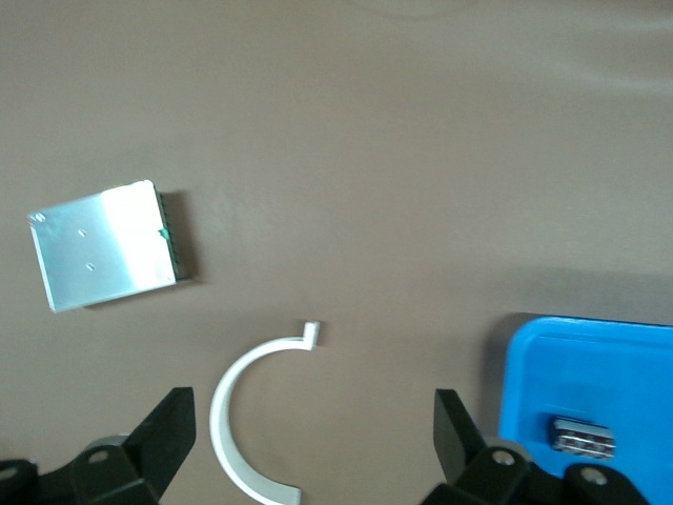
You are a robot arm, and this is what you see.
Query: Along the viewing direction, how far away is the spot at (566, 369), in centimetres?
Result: 38.2
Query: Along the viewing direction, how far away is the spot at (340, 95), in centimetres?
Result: 39.9
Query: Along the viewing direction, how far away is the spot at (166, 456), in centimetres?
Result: 12.8
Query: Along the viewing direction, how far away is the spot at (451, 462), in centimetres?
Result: 12.5
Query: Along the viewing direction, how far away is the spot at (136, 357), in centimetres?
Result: 42.4
